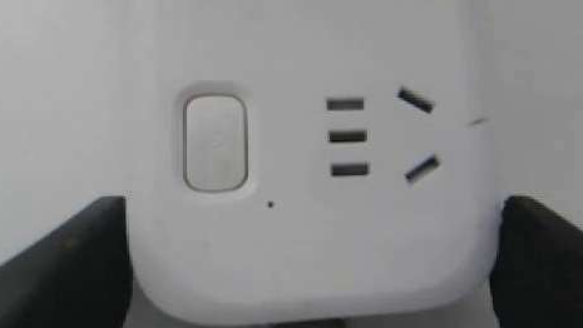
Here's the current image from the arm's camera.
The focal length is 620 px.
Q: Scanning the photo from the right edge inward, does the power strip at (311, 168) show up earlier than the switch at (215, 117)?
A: yes
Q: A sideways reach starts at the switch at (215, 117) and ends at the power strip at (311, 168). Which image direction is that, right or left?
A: right
